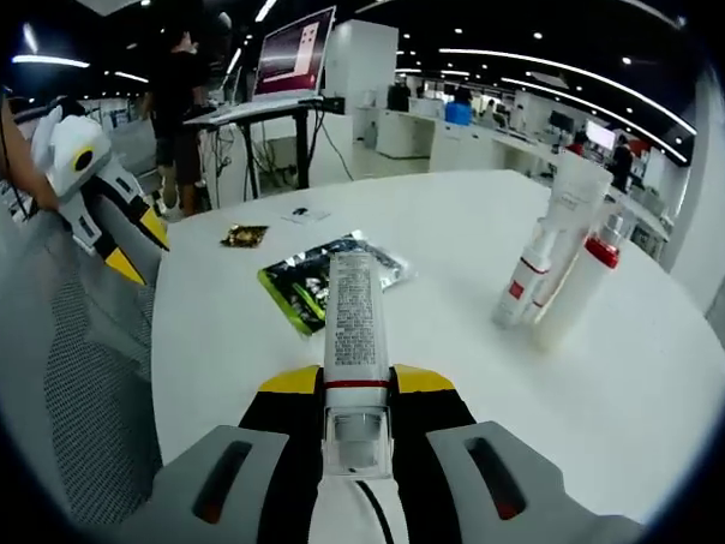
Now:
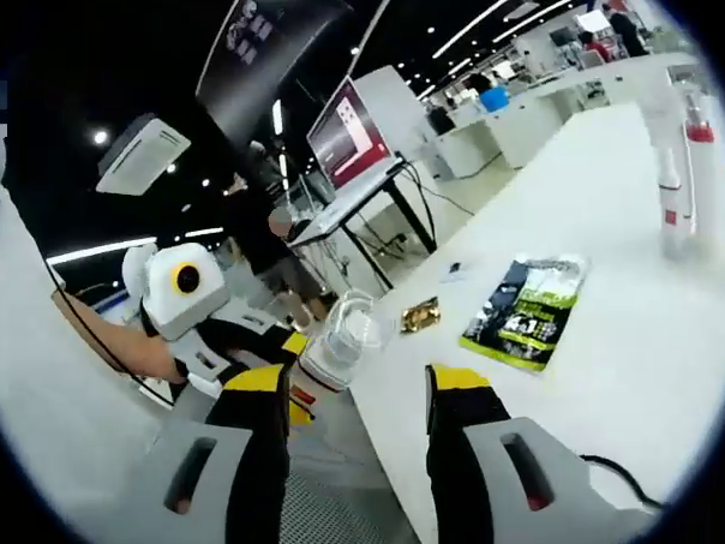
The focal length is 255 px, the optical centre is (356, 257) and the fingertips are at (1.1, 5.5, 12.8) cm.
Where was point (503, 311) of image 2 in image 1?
[309, 268]
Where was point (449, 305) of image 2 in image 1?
[273, 239]
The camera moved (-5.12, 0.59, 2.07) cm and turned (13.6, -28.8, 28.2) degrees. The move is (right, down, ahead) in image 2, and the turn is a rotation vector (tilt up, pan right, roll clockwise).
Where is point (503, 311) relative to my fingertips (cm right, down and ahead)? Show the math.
Same point in image 1: (309, 268)
Lens distortion: too large to triangulate
Depth by eye ≈ 24.7 cm
Right of the camera ≈ 16.6 cm
Down from the camera ≈ 6.1 cm
From the fingertips = (right, down, depth) - fingertips = (16.6, 6.1, 24.7) - (1.1, 5.5, 12.8) = (15.5, 0.6, 11.9) cm
Between the fingers? no
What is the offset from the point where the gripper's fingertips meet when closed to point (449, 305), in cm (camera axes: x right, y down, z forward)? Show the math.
Same point in image 1: (273, 239)
Lens distortion: too large to triangulate
Depth by eye ≈ 33.1 cm
Right of the camera ≈ 12.9 cm
Down from the camera ≈ 6.7 cm
From the fingertips = (right, down, depth) - fingertips = (12.9, 6.7, 33.1) - (1.1, 5.5, 12.8) = (11.8, 1.2, 20.3) cm
Between the fingers? no
